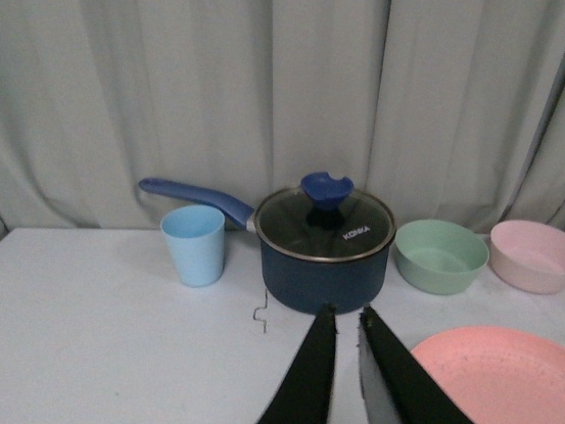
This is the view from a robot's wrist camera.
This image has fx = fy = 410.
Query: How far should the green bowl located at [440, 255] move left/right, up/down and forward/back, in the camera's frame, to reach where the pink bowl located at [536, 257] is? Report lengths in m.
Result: right by 0.139, then down by 0.003, then forward by 0.002
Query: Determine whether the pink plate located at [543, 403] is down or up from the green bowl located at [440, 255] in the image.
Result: down
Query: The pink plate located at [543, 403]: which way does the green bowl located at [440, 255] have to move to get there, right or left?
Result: right
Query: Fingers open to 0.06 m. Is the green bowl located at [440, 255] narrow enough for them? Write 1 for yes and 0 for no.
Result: 0
